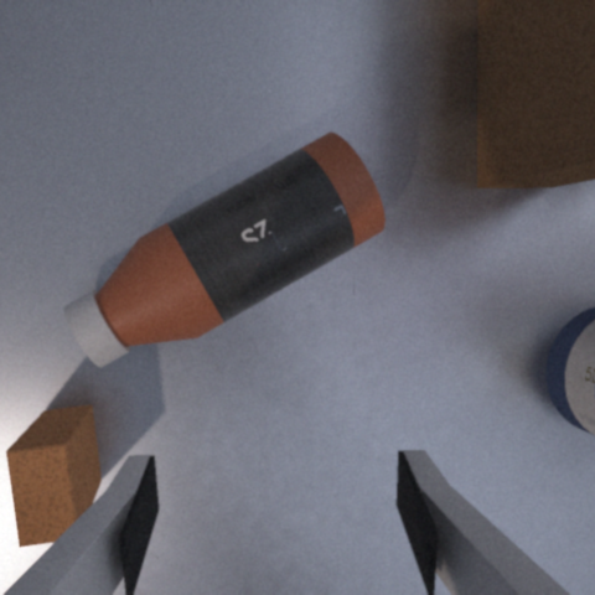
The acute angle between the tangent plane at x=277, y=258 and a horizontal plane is 25°.
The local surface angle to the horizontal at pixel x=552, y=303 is 0°.
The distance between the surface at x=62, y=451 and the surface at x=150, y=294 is 2.6 inches.
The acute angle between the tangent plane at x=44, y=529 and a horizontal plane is 0°.
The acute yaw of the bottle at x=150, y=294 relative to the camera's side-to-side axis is 29°.
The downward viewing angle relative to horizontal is 78°.
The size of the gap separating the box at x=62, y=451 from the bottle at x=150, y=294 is 0.9 inches.
